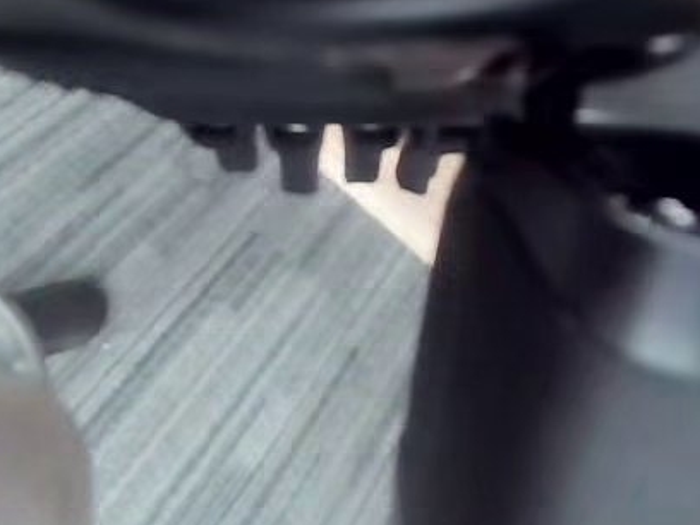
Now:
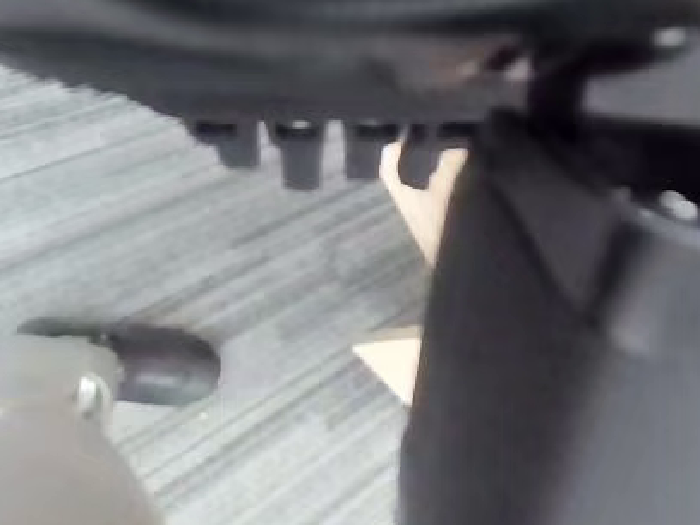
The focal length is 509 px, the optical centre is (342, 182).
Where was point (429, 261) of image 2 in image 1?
hidden
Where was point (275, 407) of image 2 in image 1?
[176, 312]
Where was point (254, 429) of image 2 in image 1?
[162, 338]
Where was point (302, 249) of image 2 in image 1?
[150, 166]
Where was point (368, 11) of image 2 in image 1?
moved
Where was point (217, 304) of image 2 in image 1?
[79, 246]
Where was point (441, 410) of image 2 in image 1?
on the gripper
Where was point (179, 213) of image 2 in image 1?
[2, 177]
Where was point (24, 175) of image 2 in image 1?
out of view
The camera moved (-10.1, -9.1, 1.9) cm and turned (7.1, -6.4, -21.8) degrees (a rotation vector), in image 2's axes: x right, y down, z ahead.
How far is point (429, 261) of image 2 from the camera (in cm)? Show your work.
Same point in image 1: hidden, so can't triangulate
Depth by eye ≈ 64.5 cm
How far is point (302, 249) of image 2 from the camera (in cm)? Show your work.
Same point in image 1: (150, 166)
Lens distortion: small
Corrected for the turn = (150, 166) rotated by (-7.1, 6.4, 21.8) degrees = (219, 170)
Parallax in x = 219 - 302 = -83 px
Pixels from centre = 219 - 342 = -123 px
Depth = (focal length · move right - pixels from centre · move ahead) / parallax = (509 · (-10.1) - (-123) · 1.9) / (-83) = (-5140.9 - (-233.7)) / (-83) = -4907.2 / (-83) = 59.1 cm
